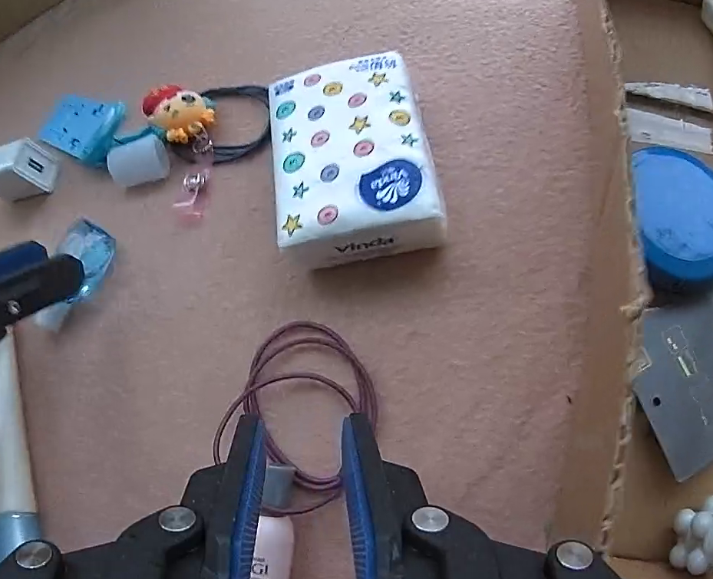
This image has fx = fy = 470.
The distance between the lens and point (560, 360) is fourteen centimetres.
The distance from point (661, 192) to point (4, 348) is twenty-eight centimetres.
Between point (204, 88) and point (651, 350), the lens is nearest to point (651, 350).
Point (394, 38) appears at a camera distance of twenty centimetres.
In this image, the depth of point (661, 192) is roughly thirteen centimetres.
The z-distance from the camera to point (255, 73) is twenty-one centimetres.
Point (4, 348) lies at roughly eighteen centimetres from the camera.
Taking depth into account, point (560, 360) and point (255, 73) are nineteen centimetres apart.
